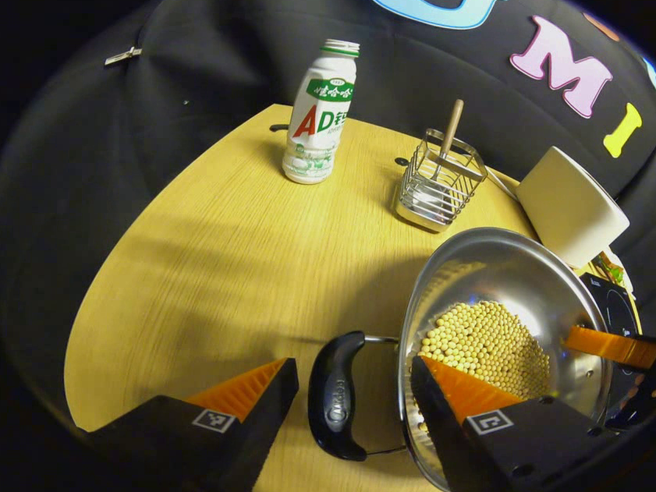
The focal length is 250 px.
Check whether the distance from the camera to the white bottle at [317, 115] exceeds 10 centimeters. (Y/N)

Y.

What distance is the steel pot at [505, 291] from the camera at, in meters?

0.217 meters.

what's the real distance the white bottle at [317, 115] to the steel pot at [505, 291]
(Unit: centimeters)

28.7 centimeters.

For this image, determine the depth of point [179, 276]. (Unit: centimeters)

17.8 centimeters.

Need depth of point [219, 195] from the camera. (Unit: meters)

0.247 meters.

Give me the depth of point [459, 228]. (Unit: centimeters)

30.8 centimeters.

